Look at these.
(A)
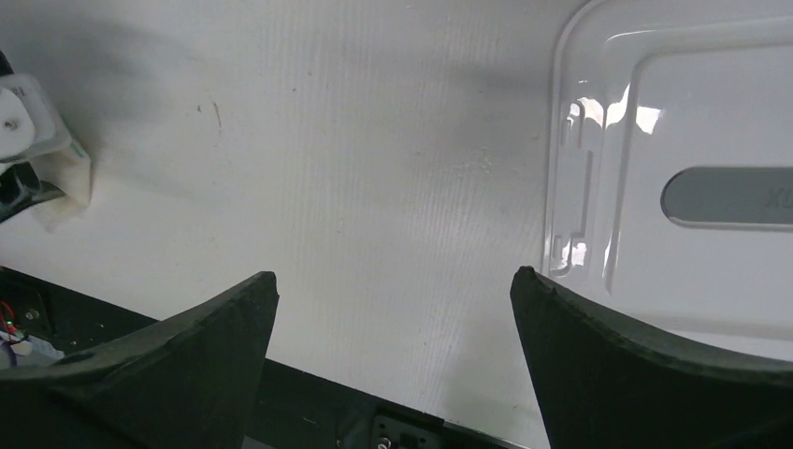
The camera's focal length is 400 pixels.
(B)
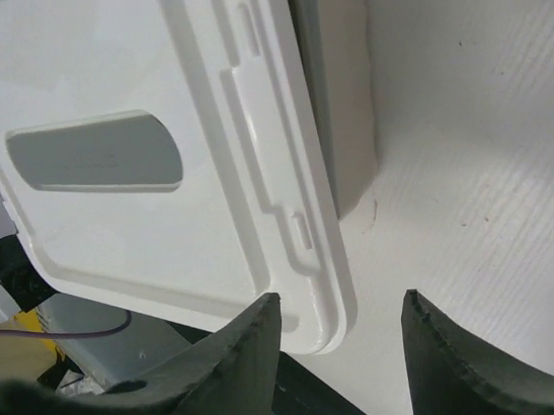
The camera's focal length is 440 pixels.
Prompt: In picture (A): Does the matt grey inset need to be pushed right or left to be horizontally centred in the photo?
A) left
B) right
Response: A

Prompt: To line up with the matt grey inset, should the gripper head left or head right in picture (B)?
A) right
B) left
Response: B

